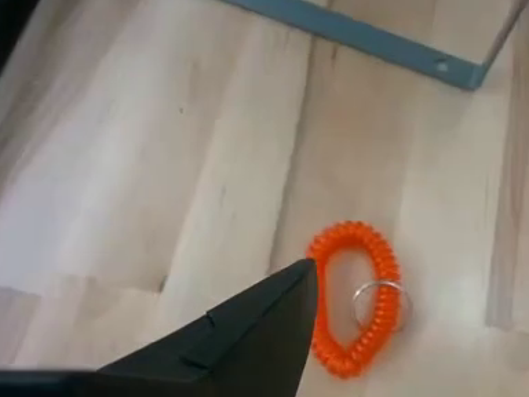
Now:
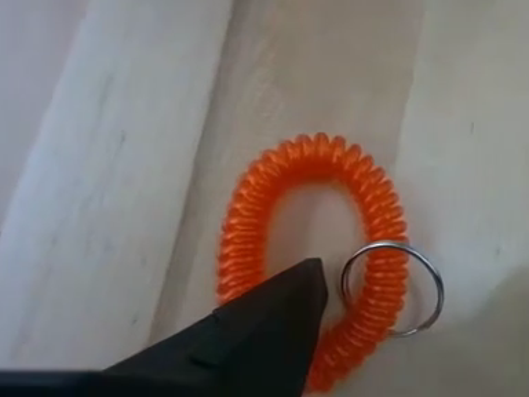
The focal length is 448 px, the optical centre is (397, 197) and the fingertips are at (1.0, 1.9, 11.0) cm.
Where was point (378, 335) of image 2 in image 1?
[381, 341]
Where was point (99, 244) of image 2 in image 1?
[220, 283]
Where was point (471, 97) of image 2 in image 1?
[442, 193]
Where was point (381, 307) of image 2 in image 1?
[383, 324]
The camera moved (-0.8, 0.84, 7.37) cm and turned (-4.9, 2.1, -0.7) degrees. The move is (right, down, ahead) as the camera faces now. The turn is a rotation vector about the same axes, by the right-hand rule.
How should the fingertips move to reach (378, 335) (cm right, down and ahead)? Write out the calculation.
Match in image 1: (381, 341)
Lens distortion: small
Without the rotation = (381, 341) rotated by (4.9, -2.1, 0.7) degrees = (364, 300)
Disparity in y = 300 - 335 = -35 px
Pixels from centre = 300 - 197 = 103 px
Depth = (focal length * move down - pixels from centre * move ahead) / disparity = (448 * 0.84 - 103 * 7.37) / (-35) = (376.32 - 759.11) / (-35) = -382.79 / (-35) = 10.9 cm
Right of the camera = (x - centre x) * depth / focal length = (378 - 397) * 10.9 / 448 = -0.5 cm
Down from the camera = (y - centre y) * depth / focal length = (335 - 197) * 10.9 / 448 = 3.4 cm
Offset = (right, down, depth) - fingertips = (-0.5, 3.4, 10.9) - (1.0, 1.9, 11.0) = (-1.5, 1.5, -0.1) cm
Between the fingers? maybe
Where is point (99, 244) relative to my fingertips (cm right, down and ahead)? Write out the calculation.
Match in image 1: (220, 283)
Lens distortion: small
Without the rotation = (220, 283) rotated by (4.9, -2.1, 0.7) degrees = (202, 243)
Disparity in x = 202 - 99 = 103 px
Pixels from centre = 202 - 397 = -195 px
Depth = (focal length * move right - pixels from centre * move ahead) / disparity = (448 * (-0.8) - (-195) * 7.37) / 103 = (-358.4 - (-1437.15)) / 103 = 1078.75 / 103 = 10.5 cm
Right of the camera = (x - centre x) * depth / focal length = (99 - 397) * 10.5 / 448 = -7.0 cm
Down from the camera = (y - centre y) * depth / focal length = (244 - 197) * 10.5 / 448 = 1.1 cm
Offset = (right, down, depth) - fingertips = (-7.0, 1.1, 10.5) - (1.0, 1.9, 11.0) = (-8.0, -0.8, -0.5) cm
Between the fingers? no
